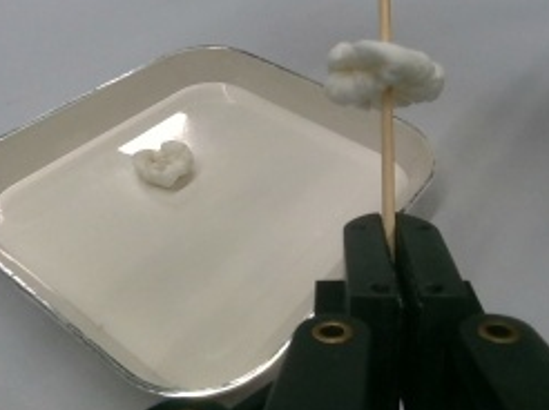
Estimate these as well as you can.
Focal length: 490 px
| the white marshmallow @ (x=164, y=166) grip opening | 2.2 cm. |
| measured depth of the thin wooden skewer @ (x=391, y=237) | 10.3 cm. |
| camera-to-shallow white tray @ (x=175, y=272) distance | 17.6 cm. |
